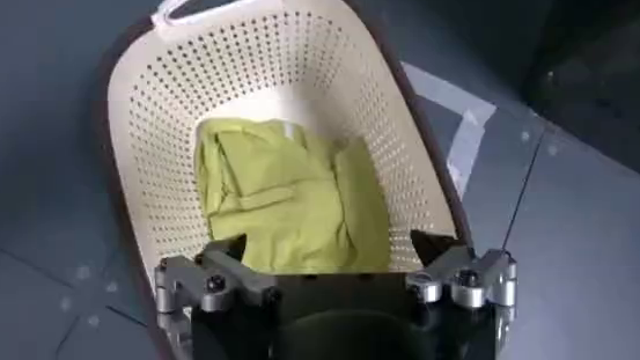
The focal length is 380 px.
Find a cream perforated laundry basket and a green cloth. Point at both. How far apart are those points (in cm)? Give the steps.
Cream perforated laundry basket: at (281, 63), depth ≈ 56.0 cm
Green cloth: at (286, 195), depth ≈ 53.8 cm
Difference in the image plane ≈ 19.1 cm
Depth difference = 56.0 - 53.8 = 2.2 cm
Total distance = √(difference in the image plane² + depth difference²) = √(19.1² + 2.2²) = 19.2 cm
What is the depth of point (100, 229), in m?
0.568
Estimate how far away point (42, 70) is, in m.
0.622
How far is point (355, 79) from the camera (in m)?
0.505
